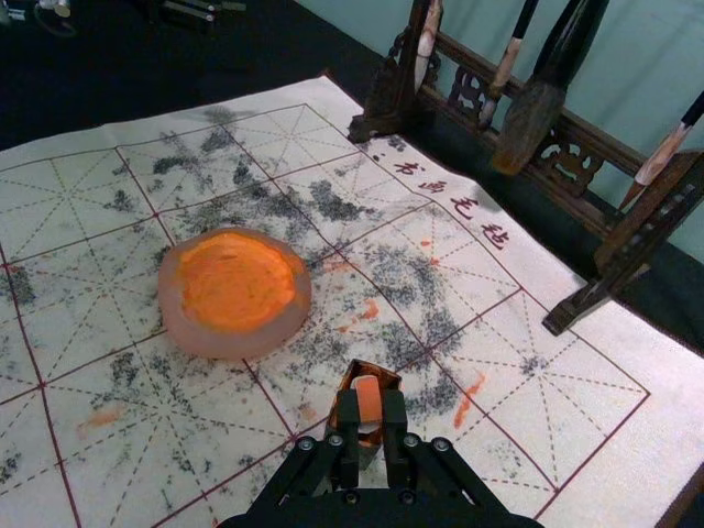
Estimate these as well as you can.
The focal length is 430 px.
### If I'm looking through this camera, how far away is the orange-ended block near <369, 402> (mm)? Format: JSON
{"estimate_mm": 155}

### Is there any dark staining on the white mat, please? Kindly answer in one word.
Yes

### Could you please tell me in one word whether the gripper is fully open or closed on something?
Closed

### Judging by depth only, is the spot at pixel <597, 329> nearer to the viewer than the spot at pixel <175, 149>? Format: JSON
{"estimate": true}

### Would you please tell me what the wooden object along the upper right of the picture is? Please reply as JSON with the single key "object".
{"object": "brush rack"}

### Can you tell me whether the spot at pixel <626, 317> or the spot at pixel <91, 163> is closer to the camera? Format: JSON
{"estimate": "spot at pixel <626, 317>"}

